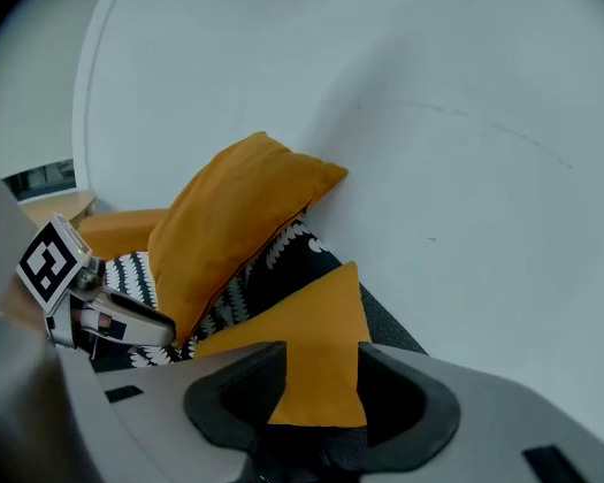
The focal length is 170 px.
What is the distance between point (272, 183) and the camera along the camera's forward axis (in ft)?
0.975

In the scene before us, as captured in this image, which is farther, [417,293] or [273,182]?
[273,182]

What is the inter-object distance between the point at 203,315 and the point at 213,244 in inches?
6.08

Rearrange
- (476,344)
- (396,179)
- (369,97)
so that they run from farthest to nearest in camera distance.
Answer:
(369,97) > (396,179) > (476,344)

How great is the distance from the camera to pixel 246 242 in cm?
29.2

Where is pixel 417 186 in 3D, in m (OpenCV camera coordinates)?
(0.149, -0.076, 0.198)

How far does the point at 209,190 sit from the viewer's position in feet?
1.199

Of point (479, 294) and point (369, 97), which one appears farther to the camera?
point (369, 97)

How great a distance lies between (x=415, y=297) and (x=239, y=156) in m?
0.450

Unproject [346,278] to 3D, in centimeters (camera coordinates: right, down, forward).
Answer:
(5.3, 4.4, 19.8)

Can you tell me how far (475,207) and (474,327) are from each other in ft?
0.465

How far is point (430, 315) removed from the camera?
0.181 metres

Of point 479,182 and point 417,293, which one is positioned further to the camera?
point 417,293

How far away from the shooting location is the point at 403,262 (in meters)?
0.218

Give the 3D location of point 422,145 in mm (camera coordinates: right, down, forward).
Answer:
(155, -132, 186)

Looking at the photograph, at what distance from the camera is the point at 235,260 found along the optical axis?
295 millimetres

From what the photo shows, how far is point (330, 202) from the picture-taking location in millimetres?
337

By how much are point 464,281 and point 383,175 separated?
184 millimetres

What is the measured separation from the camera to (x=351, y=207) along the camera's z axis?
0.295 meters

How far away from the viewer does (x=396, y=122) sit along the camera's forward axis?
0.213 m

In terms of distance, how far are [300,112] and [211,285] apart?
462mm

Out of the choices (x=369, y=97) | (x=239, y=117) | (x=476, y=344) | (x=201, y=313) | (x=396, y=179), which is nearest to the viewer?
(x=476, y=344)

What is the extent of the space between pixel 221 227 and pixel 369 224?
0.833 ft
